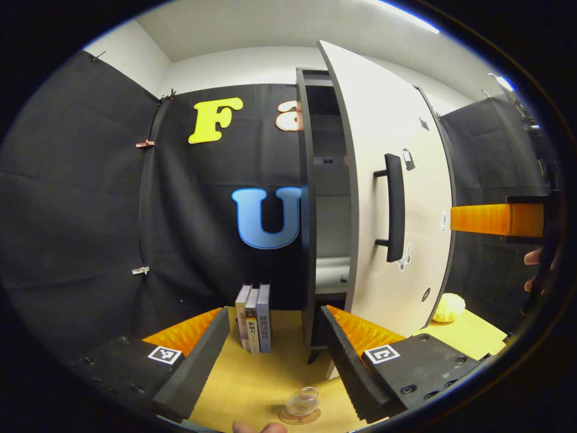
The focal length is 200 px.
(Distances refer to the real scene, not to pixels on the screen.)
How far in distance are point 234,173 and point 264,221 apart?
0.289 metres

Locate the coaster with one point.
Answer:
[299,415]

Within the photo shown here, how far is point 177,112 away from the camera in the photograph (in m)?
0.809

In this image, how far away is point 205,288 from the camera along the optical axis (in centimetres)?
87.0

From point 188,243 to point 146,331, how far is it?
25.03 inches

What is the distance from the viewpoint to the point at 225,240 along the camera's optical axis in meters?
0.856

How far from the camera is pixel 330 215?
2.208 feet

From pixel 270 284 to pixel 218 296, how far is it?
0.296 m

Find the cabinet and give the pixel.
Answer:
(320, 198)

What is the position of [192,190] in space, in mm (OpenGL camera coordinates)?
(-461, 142, -839)

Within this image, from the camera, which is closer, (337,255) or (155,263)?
(337,255)

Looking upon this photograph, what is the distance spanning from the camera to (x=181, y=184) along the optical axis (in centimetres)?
83.0

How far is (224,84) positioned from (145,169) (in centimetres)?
74.2

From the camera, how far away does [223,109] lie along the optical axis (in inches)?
32.86

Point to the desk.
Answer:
[256, 373]

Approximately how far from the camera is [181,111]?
0.812 metres

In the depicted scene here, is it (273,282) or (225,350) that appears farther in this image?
(273,282)

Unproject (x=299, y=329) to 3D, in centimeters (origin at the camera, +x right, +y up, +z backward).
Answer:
(5.3, -52.7, -66.4)

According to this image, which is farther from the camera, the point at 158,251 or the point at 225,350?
the point at 158,251

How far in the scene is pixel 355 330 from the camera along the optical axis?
99mm
